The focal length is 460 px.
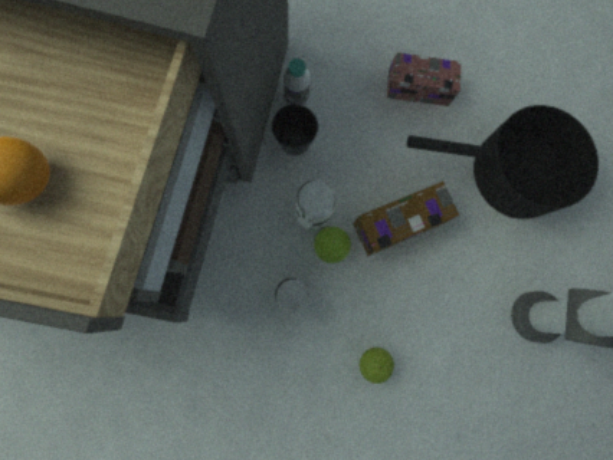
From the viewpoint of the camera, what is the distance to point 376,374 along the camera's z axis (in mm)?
786

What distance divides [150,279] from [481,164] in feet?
2.09

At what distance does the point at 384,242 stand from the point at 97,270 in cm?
46.8

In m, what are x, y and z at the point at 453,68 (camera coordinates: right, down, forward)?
(0.289, -0.318, 0.866)

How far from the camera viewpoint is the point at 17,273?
46.6 cm

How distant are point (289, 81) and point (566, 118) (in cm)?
52.6

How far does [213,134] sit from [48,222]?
0.23m

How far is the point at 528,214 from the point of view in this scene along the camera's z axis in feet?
2.78

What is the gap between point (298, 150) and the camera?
84.6cm

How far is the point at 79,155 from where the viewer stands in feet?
1.59

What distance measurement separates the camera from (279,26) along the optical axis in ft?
2.58

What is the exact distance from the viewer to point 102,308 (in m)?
0.41

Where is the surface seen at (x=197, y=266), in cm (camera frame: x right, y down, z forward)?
(-16.1, 5.4, 72.7)

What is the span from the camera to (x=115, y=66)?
0.50 meters

